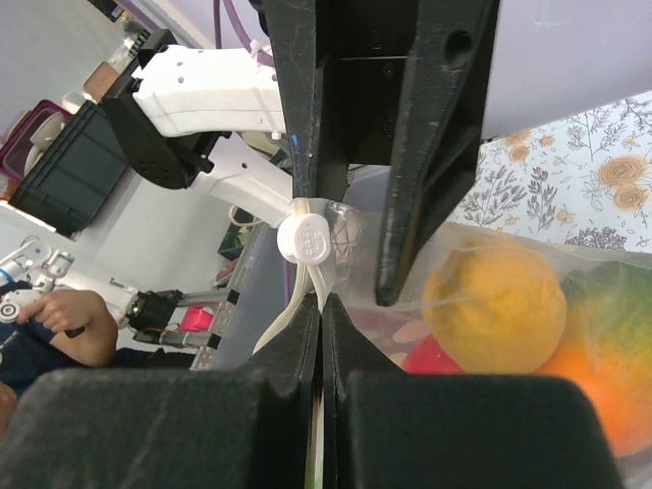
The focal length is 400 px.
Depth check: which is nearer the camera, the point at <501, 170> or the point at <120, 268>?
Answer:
the point at <501, 170>
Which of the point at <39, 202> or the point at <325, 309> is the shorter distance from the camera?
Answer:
the point at <325, 309>
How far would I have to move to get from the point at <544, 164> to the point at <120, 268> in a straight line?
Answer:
205.9 cm
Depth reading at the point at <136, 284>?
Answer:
211.2 cm
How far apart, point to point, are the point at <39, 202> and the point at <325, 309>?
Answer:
209.6 cm
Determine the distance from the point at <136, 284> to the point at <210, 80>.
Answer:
205.4 cm
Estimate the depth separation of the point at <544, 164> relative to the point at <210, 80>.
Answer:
23.4 cm
